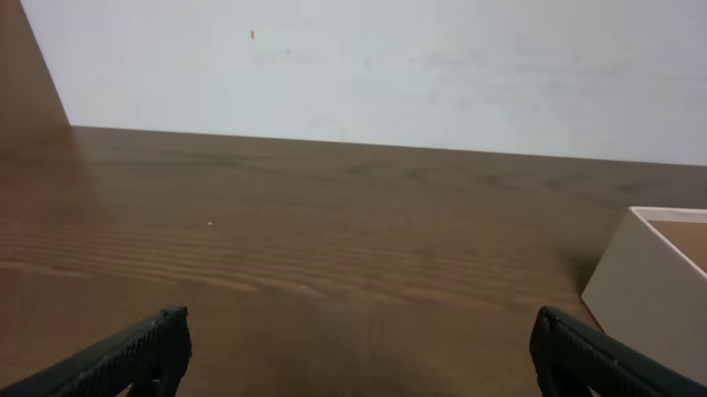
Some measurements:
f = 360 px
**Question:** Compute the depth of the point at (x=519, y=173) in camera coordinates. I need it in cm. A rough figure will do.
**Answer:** 55 cm from the camera.

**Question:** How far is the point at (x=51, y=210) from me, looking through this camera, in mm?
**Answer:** Roughly 416 mm.

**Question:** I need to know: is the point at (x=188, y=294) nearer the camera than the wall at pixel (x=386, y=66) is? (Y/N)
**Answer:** Y.

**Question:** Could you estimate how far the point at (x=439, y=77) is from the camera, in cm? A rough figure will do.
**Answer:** Looks like 54 cm.

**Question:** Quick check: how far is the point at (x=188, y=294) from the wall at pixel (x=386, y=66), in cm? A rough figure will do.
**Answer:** Roughly 41 cm.

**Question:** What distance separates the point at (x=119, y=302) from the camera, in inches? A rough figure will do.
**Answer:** About 12 in from the camera.

